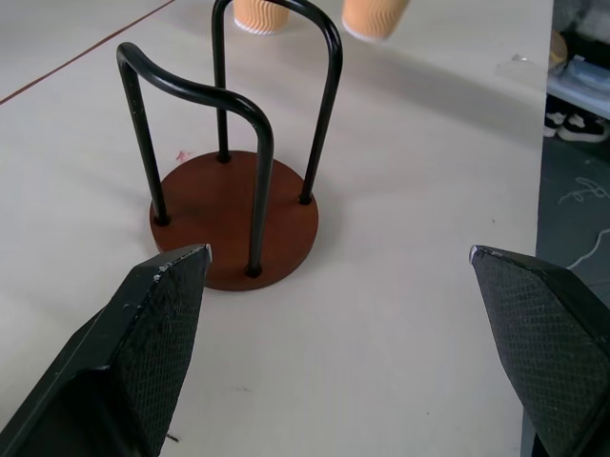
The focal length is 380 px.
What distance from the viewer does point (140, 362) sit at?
6.3cm

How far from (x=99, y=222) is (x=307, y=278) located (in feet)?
0.418

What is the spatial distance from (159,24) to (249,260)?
273 millimetres

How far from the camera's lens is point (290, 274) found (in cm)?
22.2

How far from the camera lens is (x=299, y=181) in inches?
9.83

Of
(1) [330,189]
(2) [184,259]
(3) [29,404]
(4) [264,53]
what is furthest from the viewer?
(4) [264,53]

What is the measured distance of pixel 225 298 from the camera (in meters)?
0.208

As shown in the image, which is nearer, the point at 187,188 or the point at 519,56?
the point at 187,188

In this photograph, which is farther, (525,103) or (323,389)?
(525,103)

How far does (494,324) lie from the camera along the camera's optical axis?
9.2 cm

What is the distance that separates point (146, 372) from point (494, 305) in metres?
0.078

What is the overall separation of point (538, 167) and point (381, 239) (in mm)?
179

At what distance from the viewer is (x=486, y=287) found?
0.095 m

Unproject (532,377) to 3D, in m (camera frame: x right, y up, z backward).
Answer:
(0.047, -0.030, -0.076)

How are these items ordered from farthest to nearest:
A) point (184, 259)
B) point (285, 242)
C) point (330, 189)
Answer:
point (330, 189) → point (285, 242) → point (184, 259)

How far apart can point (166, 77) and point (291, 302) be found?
134 millimetres

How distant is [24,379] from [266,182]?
0.478 ft

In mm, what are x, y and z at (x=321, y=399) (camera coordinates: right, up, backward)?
(9, -84, -185)

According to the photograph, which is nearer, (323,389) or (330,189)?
(323,389)

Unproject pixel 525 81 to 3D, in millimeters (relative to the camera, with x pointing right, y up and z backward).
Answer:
(239, 160, -401)

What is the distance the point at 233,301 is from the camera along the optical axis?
0.681ft

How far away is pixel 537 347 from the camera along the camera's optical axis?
74 millimetres

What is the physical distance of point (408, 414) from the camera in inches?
7.40
